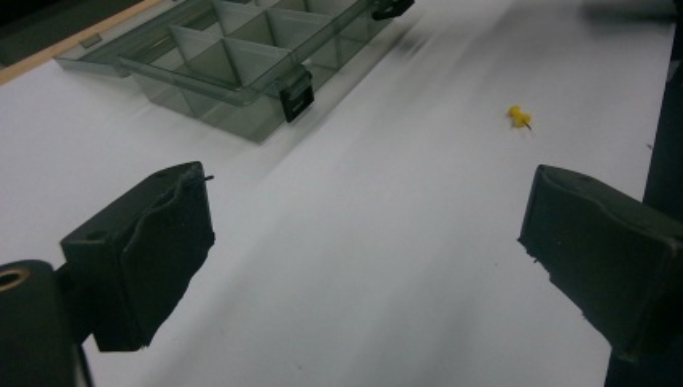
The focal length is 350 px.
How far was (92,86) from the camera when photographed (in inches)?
12.29

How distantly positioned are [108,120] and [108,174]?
0.224 ft

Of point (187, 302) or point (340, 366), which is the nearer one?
point (340, 366)

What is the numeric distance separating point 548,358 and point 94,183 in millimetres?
269

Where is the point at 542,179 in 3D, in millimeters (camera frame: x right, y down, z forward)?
(48, -3, 82)

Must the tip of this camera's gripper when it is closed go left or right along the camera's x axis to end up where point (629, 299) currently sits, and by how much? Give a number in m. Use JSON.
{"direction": "right", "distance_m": 0.043}

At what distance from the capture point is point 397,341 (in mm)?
143

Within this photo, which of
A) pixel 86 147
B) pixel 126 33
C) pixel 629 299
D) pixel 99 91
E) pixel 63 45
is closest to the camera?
pixel 629 299

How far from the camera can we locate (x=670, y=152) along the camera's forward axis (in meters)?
0.190

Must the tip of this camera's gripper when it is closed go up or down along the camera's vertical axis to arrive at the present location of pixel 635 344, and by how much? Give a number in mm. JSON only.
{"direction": "down", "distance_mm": 21}

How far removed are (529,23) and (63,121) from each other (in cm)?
39.4

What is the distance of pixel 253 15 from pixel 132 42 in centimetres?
9.4

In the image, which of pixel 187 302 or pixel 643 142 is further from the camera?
pixel 643 142

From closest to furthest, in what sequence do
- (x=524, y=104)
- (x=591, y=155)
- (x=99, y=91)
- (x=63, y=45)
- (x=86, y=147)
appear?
(x=591, y=155) → (x=524, y=104) → (x=86, y=147) → (x=99, y=91) → (x=63, y=45)

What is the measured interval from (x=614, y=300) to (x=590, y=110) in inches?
7.65

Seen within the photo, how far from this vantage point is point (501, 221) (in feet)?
0.568

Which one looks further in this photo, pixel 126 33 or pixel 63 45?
pixel 63 45

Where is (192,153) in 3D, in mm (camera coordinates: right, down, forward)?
(-100, -26, 235)

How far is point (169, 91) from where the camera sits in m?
0.248

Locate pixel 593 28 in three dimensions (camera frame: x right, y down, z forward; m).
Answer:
(0.202, -0.131, 0.276)

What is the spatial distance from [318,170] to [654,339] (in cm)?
16.9

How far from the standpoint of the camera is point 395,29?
1.021 ft

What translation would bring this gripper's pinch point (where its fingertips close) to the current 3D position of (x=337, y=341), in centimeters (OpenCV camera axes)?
(-1.2, 5.5, 3.3)

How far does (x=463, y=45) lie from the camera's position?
28.1 centimetres

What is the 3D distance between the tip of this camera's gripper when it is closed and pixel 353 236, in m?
0.067

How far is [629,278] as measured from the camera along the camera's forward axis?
0.065m

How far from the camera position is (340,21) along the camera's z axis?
246mm
